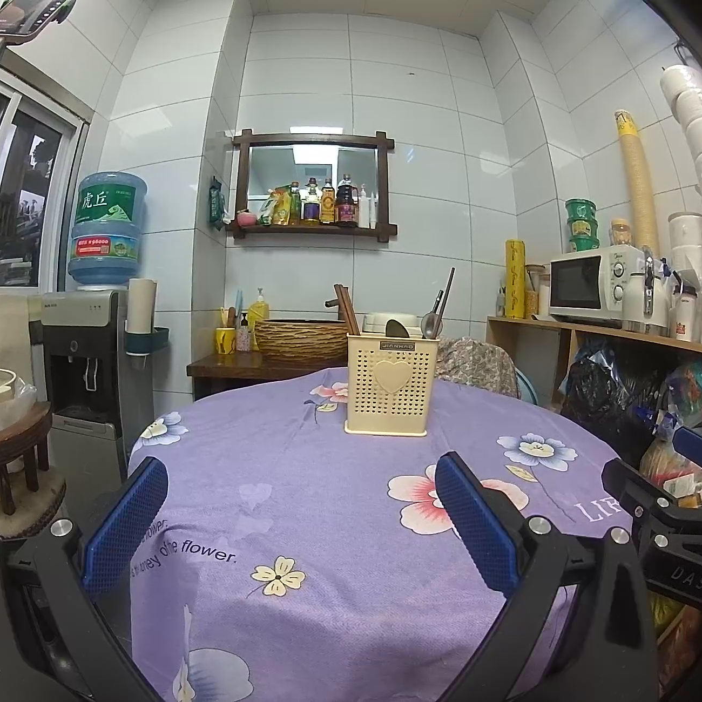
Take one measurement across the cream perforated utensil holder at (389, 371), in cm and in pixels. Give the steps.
Real size: about 12.9 cm
Edges: (349, 383), (431, 388)
Apparent size = sqrt((431 - 349)^2 + (388 - 383)^2) = 82 px
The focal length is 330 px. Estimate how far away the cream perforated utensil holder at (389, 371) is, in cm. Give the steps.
Depth = focal length * real size / apparent size = 330 * 12.9 / 82 = 51.9 cm
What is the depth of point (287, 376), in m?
1.067
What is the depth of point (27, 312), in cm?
80.9
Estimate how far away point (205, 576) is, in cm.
20.6
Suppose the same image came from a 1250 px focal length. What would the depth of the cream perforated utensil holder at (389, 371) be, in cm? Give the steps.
Depth = focal length * real size / apparent size = 1250 * 12.9 / 82 = 196.6 cm
